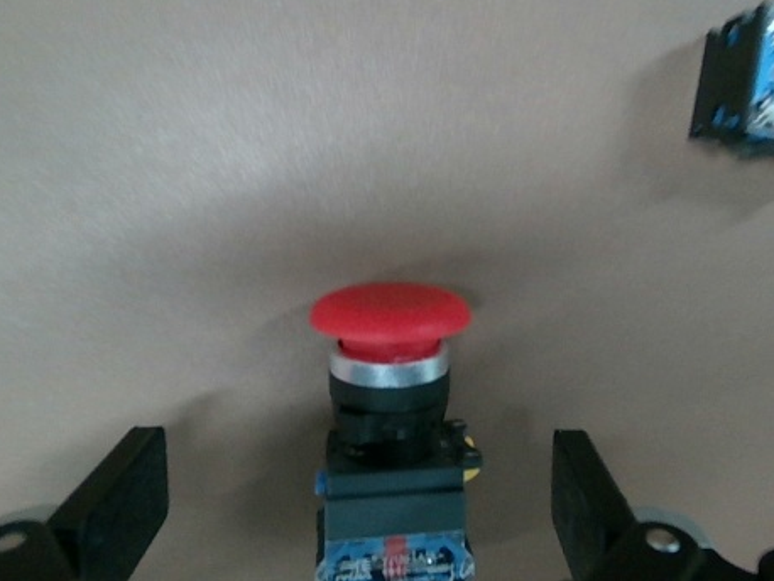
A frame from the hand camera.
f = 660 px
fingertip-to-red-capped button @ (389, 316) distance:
0.035m.
